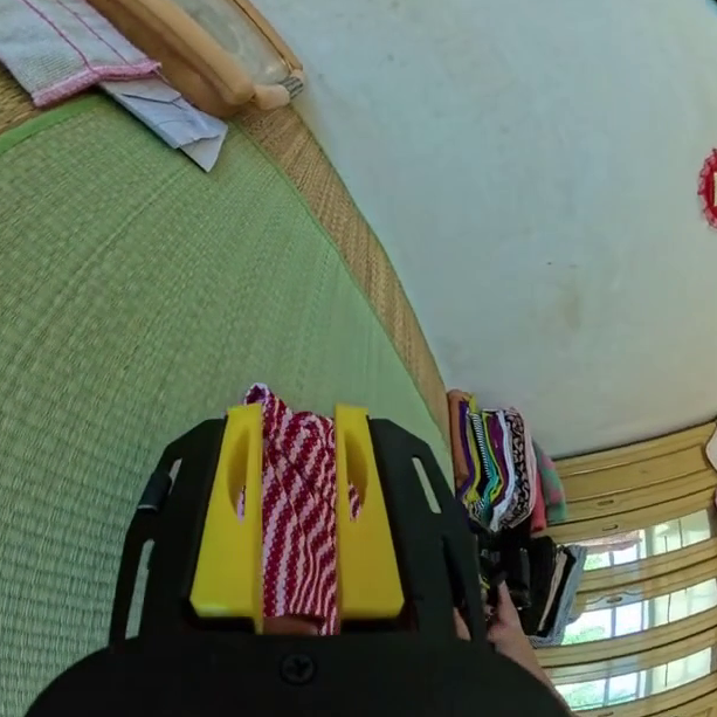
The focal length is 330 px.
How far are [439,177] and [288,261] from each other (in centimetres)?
53.8

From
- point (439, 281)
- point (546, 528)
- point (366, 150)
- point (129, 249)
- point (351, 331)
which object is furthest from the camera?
point (546, 528)

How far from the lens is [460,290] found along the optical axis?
993mm

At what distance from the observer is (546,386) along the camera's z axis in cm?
132.9

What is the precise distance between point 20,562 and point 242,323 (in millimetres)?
260

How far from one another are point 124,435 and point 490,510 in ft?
4.060

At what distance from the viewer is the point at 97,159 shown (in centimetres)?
18.6

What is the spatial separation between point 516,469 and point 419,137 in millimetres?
1092

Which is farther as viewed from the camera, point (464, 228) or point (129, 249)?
point (464, 228)

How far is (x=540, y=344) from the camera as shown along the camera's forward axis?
1.145 meters

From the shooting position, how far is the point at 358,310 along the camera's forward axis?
59.2 cm

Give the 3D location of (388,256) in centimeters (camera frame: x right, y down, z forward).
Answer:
(8.8, -28.3, 91.1)

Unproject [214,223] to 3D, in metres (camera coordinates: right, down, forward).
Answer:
(-0.137, -0.140, 0.299)

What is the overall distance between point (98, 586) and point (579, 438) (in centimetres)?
212.1

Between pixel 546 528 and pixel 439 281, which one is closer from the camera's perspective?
pixel 439 281

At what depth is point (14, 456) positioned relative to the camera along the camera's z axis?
0.328 ft

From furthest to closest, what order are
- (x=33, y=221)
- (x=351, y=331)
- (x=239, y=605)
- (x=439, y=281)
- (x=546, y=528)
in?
(x=546, y=528) → (x=439, y=281) → (x=351, y=331) → (x=33, y=221) → (x=239, y=605)

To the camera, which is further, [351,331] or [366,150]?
[366,150]

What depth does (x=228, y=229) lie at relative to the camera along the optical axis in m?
0.317

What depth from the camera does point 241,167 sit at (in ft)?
1.212

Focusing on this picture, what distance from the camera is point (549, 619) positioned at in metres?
1.097

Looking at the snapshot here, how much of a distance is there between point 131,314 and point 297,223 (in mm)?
322

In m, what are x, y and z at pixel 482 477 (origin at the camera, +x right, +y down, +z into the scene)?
(0.473, 0.420, 1.137)
